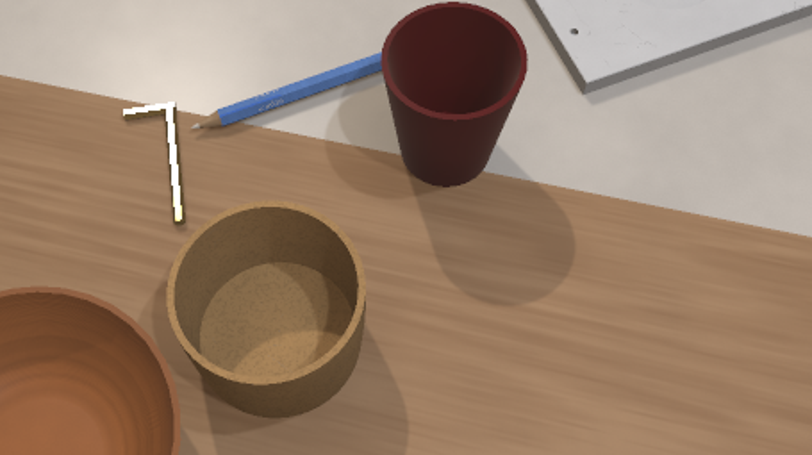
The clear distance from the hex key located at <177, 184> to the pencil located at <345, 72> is 0.008 meters.
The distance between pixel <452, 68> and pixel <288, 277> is 0.135 meters.
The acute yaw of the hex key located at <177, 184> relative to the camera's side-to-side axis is 80 degrees.
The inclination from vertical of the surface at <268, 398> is 3 degrees.
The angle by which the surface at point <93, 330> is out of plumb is 35 degrees.
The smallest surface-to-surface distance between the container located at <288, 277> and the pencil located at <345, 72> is 0.083 meters.
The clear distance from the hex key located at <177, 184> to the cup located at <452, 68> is 0.115 meters.
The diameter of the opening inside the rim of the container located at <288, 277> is 0.081 meters.
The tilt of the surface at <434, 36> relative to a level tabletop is 82 degrees.
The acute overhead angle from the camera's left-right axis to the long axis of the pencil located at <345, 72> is 23 degrees.
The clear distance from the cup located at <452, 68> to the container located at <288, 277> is 0.061 meters.
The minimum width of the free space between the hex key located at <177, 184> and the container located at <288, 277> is 0.039 meters.
